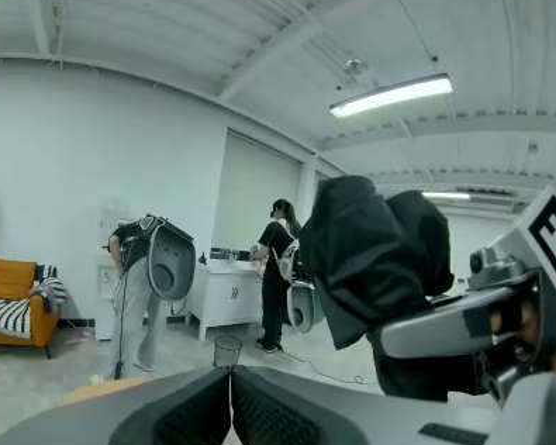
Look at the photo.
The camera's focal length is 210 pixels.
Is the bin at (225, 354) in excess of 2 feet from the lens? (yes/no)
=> Yes
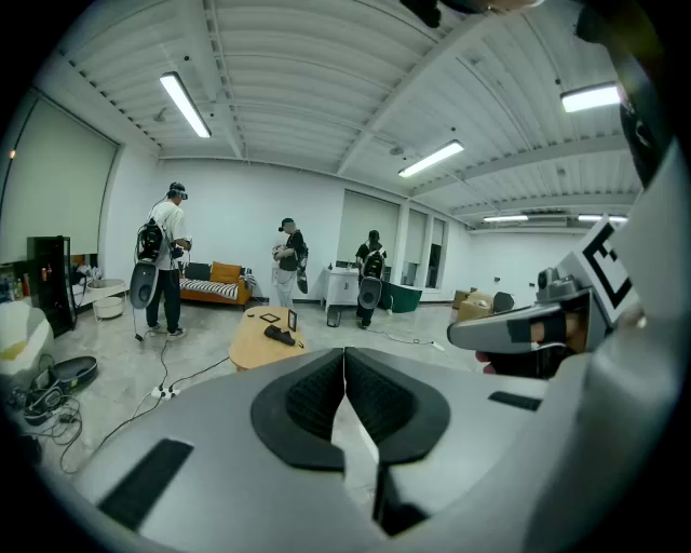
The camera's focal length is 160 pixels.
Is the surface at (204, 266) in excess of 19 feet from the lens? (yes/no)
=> No
